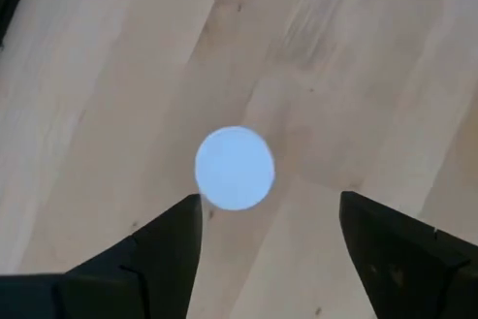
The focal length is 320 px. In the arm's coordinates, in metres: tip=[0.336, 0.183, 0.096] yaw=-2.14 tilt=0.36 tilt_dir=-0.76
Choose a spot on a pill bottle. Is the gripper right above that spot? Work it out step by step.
Pill bottle: at (235, 169)
Spot straight below the gripper: (259, 191)
Gap right in the picture ≈ -0.010 m
Gap up in the picture ≈ 0.010 m
Picture right, in the arm's axes = (cos(yaw), sin(yaw)) = (cos(-2.14), sin(-2.14)) = (-0.539, -0.842)
Picture up, in the arm's axes = (-sin(yaw), cos(yaw)) = (0.842, -0.539)
Move = gap right · picture right + gap up · picture up = -0.010 · (-0.539, -0.842) + 0.010 · (0.842, -0.539) = (0.014, 0.003) m
Target = tip + move = (0.336, 0.183) + (0.014, 0.003) = (0.350, 0.186) m
Length of the move = √(0.014² + 0.003²) = 0.014 m
Lined up (within 0.02 m)? 0.014 < 0.02, so yes
